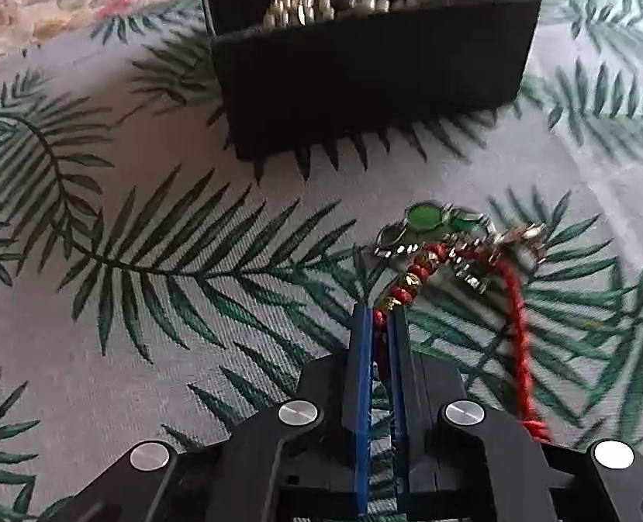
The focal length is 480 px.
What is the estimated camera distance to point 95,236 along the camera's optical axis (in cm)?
16.9

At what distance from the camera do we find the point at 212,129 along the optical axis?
7.80 inches

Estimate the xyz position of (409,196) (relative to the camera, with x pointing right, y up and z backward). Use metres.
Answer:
(0.032, 0.023, -0.170)

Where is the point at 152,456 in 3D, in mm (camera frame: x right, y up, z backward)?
(-29, -33, -72)

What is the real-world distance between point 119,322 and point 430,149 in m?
0.132

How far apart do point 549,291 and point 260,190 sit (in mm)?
109

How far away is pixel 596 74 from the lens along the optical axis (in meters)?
0.206

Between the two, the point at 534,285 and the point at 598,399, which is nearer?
the point at 598,399

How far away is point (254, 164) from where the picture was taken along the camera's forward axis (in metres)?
0.184

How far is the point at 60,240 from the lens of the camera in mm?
170

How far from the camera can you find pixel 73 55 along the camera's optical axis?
250 mm

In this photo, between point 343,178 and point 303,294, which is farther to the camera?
point 343,178

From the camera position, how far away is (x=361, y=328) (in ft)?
0.361

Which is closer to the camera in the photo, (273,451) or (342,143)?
(273,451)

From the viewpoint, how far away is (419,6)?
5.62 inches

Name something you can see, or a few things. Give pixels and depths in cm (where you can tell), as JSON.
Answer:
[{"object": "red bracelet", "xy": [515, 331]}, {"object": "black box", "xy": [364, 37], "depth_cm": 14.8}, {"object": "leaf-print bedspread", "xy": [70, 293], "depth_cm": 15.6}]

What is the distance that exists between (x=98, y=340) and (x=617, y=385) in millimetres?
165

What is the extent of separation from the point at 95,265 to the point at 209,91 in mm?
101
